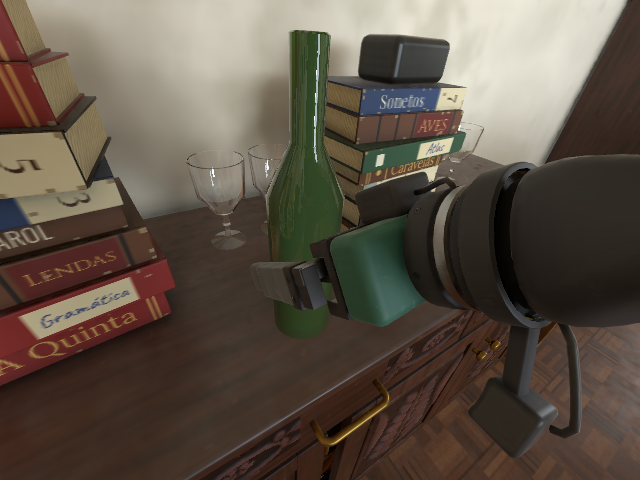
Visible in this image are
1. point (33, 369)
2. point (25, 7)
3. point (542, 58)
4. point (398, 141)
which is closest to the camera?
point (25, 7)

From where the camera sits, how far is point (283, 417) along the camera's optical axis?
26.4 centimetres

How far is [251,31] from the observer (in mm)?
480

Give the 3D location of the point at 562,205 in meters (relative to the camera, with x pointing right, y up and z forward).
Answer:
(0.071, 0.010, 0.081)

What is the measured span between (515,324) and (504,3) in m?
1.02

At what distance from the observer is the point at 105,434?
0.800 ft

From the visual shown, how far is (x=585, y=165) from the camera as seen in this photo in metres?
0.08

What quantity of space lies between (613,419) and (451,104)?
4.530 feet

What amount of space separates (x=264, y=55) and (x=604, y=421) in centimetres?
161.7

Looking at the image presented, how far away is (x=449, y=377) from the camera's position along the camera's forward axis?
0.69 meters

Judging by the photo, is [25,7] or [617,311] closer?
[617,311]

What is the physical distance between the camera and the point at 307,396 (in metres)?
0.28

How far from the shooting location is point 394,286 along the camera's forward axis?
13.5 centimetres

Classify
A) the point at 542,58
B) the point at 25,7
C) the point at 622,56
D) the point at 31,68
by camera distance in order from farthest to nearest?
the point at 622,56
the point at 542,58
the point at 25,7
the point at 31,68

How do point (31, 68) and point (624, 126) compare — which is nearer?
point (31, 68)

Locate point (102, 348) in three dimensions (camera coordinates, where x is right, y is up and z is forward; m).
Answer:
(-0.242, -0.121, 0.309)

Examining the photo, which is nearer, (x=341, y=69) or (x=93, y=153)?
(x=93, y=153)

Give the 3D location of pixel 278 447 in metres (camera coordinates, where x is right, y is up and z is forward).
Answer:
(-0.048, -0.240, 0.321)

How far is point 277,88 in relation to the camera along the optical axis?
0.55 m

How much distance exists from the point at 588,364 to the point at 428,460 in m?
0.90

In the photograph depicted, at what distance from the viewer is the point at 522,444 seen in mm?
116

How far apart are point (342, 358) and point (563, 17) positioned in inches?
51.62

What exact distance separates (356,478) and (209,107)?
936mm
